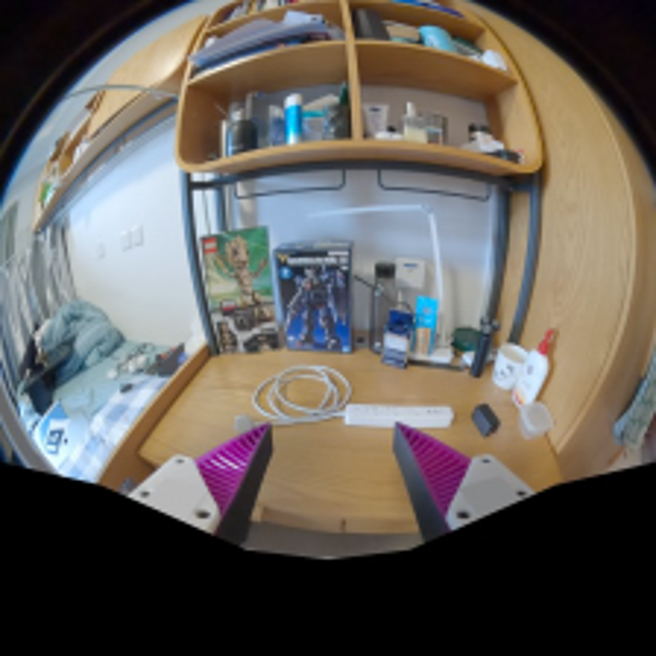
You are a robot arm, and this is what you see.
Which is closer to where the photo was taken from, the surface at [267, 159] or the surface at [420, 311]? Reply in plain English.
That's the surface at [267, 159].
Given the surface at [361, 355] and the surface at [153, 426], return the one farther from the camera. Reply in plain English.
I think the surface at [361, 355].
The surface at [174, 367] is how far from the camera? Reply in plain English.
Estimated at 89.1 centimeters.
Compute the depth of the surface at [177, 382] in camera coordinates. Reply in plain English.
About 59.2 centimeters.
I'd like the distance from the camera to the surface at [203, 238]. Reply in plain English.
It's about 61.3 centimeters away.
How far apart, point to point, are the surface at [361, 355] and the surface at [174, 367]? Reply in plain English.
Roughly 74.1 centimeters in a straight line.
Give me the direct distance from the surface at [267, 159] to the surface at [177, 382]. Reply in plain English.
Somewhere around 60.2 centimeters.
